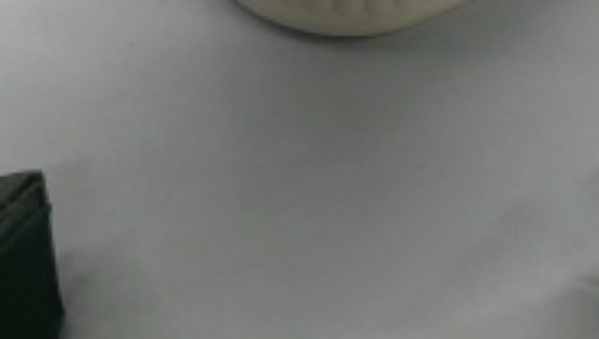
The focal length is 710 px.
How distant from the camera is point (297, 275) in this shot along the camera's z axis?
10.1cm

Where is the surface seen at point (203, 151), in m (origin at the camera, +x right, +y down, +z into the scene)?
(-0.015, -0.003, 0.110)

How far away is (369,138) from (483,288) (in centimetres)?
2.9

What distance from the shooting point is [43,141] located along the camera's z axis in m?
0.111

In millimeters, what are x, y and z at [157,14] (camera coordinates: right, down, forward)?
(-24, -26, 123)

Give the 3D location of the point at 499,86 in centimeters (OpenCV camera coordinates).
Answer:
(3.3, -1.3, 11.7)

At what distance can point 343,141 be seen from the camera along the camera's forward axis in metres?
0.112

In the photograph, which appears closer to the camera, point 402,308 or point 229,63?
point 402,308

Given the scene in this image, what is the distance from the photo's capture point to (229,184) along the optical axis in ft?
0.354

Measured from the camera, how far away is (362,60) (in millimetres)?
119

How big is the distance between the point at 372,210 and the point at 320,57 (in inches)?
1.15

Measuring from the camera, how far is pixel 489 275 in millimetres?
101

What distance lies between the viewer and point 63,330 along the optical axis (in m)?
0.096

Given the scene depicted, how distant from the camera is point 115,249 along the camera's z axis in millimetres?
102

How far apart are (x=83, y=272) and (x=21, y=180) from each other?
2.3 cm

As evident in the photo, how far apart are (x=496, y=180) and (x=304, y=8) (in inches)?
1.61

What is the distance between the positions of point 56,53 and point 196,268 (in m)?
0.046

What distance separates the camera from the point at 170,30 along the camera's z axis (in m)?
0.122

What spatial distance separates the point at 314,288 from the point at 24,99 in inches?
2.22
